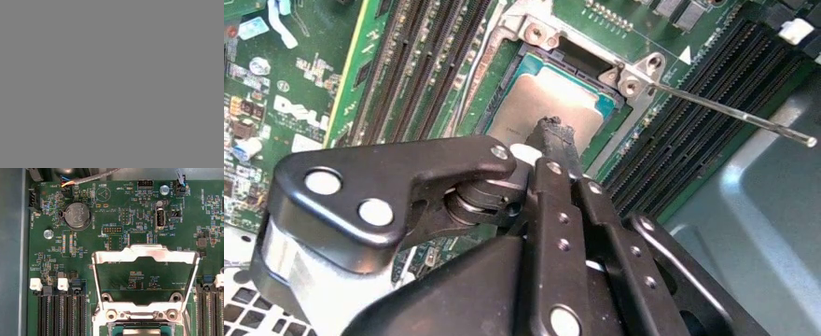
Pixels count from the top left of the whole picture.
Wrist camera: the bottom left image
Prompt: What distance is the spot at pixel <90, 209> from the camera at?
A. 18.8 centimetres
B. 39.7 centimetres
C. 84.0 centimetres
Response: A. 18.8 centimetres

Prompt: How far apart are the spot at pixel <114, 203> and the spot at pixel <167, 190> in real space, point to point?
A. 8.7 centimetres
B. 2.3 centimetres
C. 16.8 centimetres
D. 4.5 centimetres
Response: D. 4.5 centimetres

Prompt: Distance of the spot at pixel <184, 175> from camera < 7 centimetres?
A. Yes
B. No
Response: B. No

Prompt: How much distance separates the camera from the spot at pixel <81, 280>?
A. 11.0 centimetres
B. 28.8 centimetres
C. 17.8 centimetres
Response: C. 17.8 centimetres

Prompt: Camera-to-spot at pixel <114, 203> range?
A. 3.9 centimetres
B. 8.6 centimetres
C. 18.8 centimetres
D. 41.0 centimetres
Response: C. 18.8 centimetres

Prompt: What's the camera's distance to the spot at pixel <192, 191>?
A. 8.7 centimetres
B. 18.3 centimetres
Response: B. 18.3 centimetres

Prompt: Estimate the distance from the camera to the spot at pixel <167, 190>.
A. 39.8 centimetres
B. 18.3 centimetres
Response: B. 18.3 centimetres

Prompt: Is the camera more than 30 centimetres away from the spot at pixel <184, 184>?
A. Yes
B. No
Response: B. No

